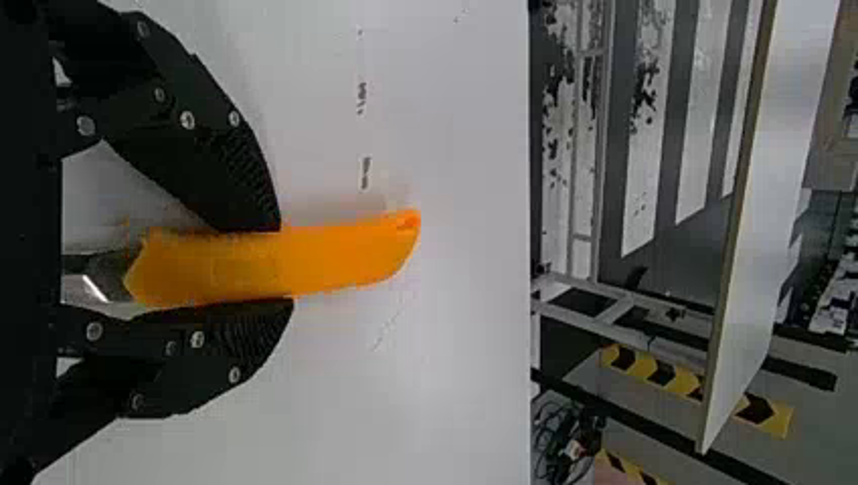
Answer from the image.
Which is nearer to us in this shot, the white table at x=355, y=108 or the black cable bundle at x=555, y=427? the white table
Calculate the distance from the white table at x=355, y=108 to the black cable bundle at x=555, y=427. 2.119 m
